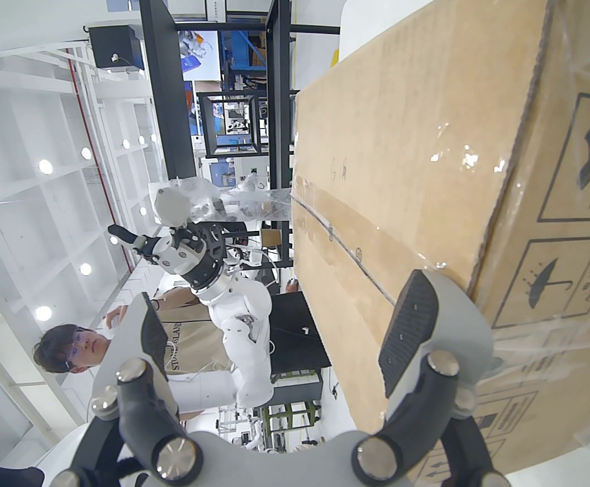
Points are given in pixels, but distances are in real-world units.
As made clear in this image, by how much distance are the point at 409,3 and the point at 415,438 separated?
19.31 inches

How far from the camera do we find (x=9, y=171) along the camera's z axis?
3085 mm

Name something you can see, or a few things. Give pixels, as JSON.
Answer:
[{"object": "bag", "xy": [207, 200]}, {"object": "box", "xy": [400, 164]}]

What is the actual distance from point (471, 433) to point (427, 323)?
3.1cm

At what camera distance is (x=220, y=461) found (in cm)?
5.1

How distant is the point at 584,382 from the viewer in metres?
0.128

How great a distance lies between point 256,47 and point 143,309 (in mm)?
3621

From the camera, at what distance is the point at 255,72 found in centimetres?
299.6

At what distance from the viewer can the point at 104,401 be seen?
0.236 ft

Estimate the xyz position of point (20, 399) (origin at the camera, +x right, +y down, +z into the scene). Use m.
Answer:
(-3.297, 1.860, 2.872)

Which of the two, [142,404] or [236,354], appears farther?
[236,354]

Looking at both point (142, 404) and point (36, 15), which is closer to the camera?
point (142, 404)

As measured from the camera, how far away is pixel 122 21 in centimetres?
276.0

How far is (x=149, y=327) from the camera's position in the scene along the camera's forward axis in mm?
92

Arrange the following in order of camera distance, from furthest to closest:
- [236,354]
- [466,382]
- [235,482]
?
[236,354] > [466,382] > [235,482]

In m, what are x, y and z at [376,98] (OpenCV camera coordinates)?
(0.044, -0.077, 0.148)

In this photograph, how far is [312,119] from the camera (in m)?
0.259

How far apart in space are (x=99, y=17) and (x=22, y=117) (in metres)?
1.720
